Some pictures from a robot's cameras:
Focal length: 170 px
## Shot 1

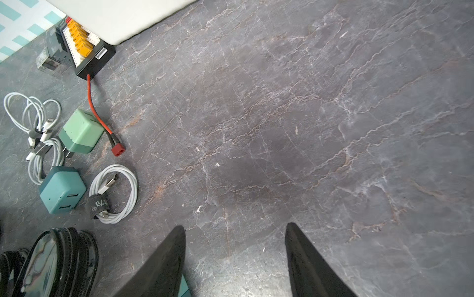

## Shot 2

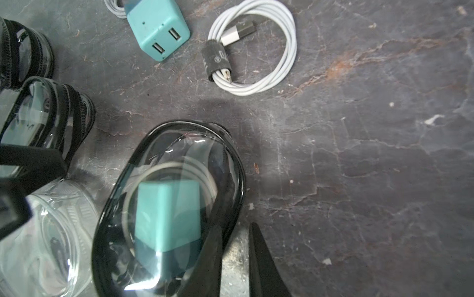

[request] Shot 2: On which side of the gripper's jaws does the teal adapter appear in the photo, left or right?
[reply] left
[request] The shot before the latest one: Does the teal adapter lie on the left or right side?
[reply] left
